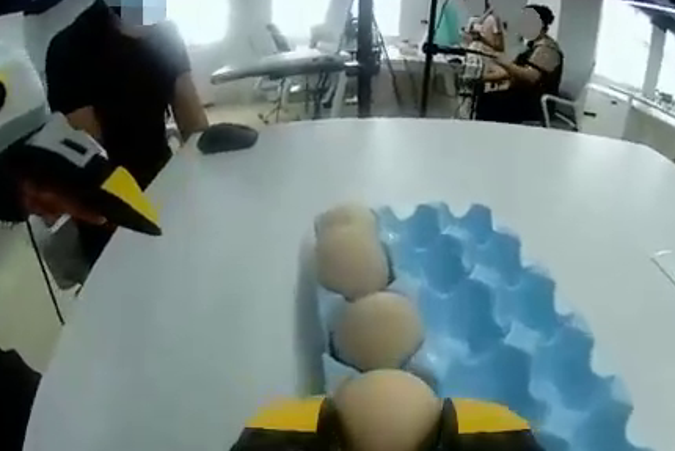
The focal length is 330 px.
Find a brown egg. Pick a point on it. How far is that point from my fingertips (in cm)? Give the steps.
Where the fingertips would meet: pixel (415, 380), depth ≈ 12.8 cm
Brown egg: pixel (377, 329), depth ≈ 14.1 cm
Forward = object depth − fingertip depth = 14.1 − 12.8 = 1.3 cm
Right of the fingertips ≈ -1.6 cm
Down from the fingertips ≈ -1.9 cm
Straight-line distance = √(forward² + right² + down²) = √(1.3² + (-1.6)² + (-1.9)²) = 2.8 cm
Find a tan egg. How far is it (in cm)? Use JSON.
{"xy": [388, 407], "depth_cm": 9.6}
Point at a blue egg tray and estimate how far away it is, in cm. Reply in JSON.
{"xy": [499, 344], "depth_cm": 15.4}
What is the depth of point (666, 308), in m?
0.224
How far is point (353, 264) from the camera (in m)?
0.178
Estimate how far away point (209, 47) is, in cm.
328.7
